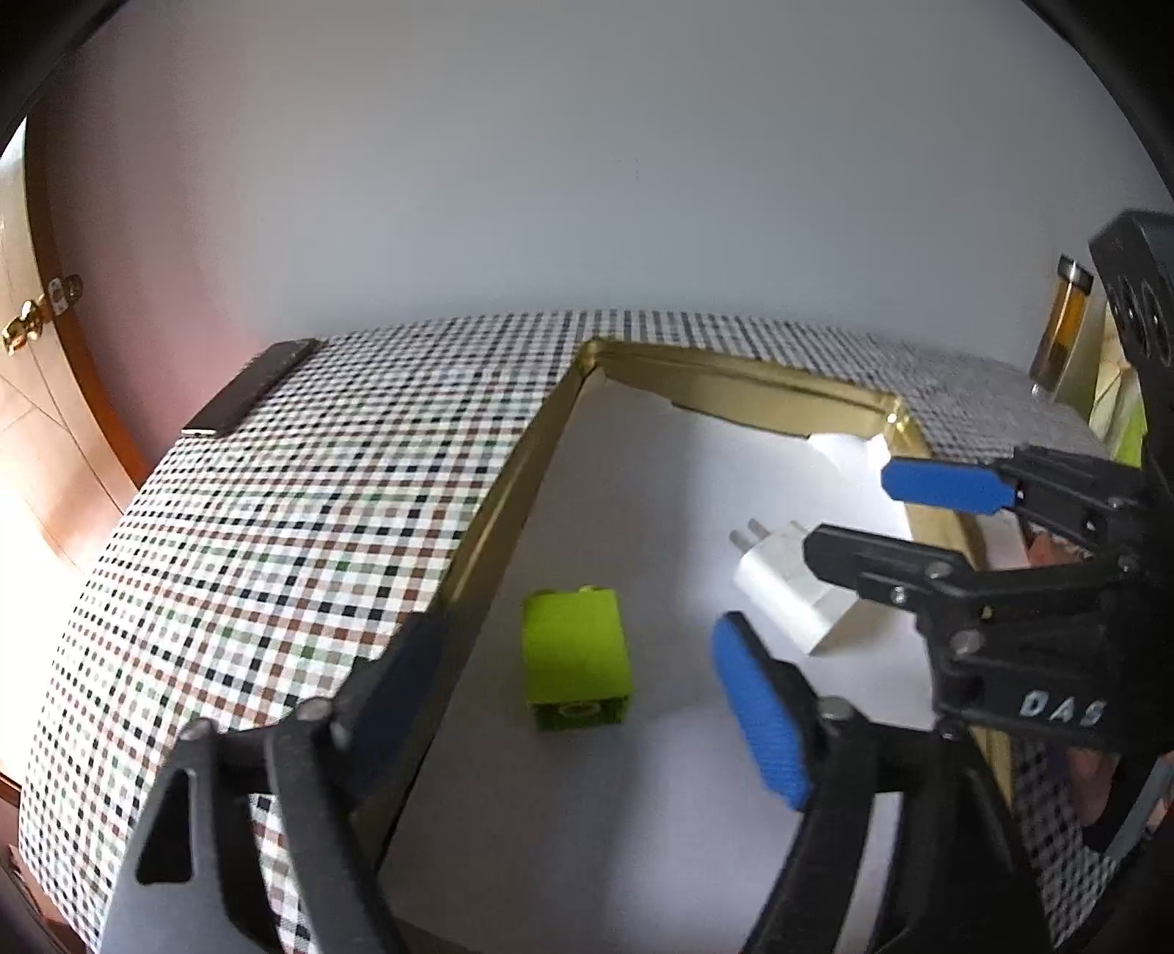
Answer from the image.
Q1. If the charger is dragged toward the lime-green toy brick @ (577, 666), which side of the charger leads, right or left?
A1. Left.

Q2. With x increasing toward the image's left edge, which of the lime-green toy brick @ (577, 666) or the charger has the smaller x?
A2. The charger.

